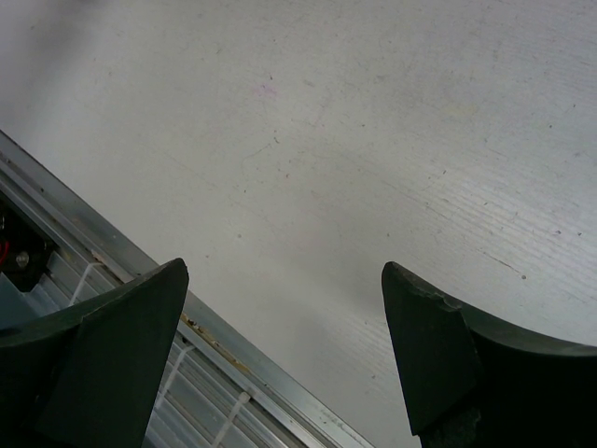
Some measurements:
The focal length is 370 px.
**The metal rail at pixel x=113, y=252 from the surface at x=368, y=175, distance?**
27.4 cm

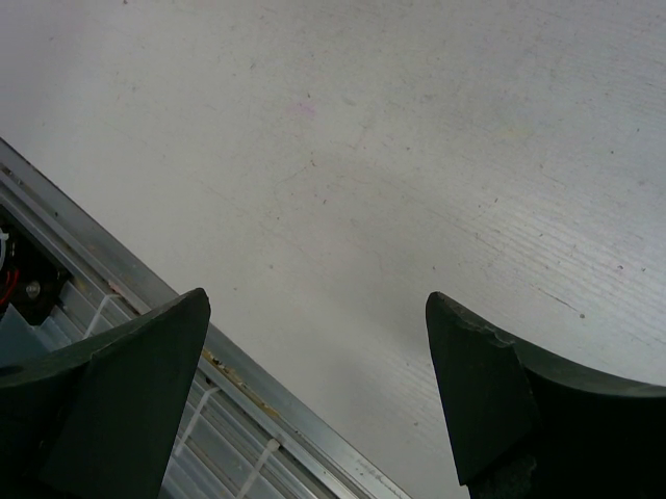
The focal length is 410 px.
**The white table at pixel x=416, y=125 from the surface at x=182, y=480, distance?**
34.0 cm

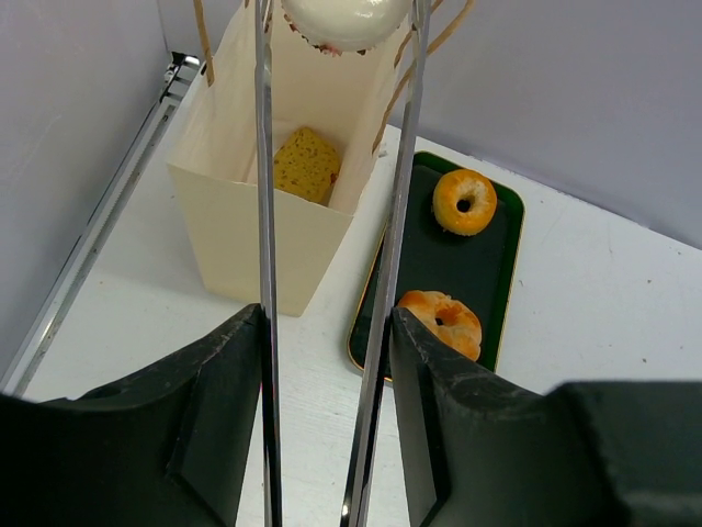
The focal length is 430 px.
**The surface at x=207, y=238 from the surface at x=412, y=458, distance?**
26.1 cm

